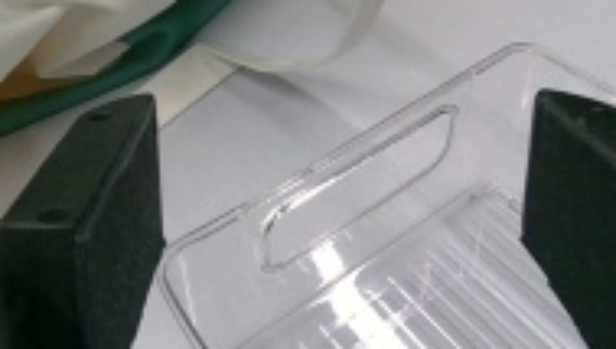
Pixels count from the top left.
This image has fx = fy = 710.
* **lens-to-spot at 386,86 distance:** 36.0 cm
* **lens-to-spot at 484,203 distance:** 30.8 cm
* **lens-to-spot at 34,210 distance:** 7.1 cm
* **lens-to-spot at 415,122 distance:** 23.9 cm
